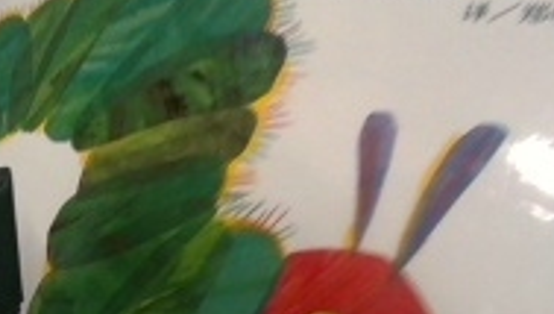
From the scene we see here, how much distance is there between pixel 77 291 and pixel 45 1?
100mm

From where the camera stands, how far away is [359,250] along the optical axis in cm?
8.6

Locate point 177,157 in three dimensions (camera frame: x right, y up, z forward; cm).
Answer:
(-1.7, 0.0, 10.8)

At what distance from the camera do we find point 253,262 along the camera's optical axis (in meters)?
0.090

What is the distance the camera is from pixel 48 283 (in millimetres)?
102

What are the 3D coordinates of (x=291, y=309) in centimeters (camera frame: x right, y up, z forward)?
(0.2, -2.0, 8.5)

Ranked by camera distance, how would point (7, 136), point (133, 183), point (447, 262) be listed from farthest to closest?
point (7, 136), point (133, 183), point (447, 262)

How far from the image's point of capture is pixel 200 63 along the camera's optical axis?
12.3 cm

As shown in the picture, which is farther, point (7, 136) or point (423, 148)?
point (7, 136)

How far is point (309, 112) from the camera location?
3.92 inches

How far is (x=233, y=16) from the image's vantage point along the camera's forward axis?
0.129 metres

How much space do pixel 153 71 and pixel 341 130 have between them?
49 mm

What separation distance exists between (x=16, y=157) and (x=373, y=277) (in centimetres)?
8.6

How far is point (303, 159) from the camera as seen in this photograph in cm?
9.6

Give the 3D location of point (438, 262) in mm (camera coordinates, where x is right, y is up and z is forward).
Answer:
(20, -13, 82)

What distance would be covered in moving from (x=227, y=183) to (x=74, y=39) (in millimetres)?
77

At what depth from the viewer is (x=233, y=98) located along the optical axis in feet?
0.365

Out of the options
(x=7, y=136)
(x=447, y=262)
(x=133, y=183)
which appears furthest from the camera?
(x=7, y=136)

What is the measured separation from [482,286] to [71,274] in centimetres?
6.2

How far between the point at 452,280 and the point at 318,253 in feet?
0.057

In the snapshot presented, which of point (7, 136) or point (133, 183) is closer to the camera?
point (133, 183)

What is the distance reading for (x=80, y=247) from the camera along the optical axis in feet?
0.343
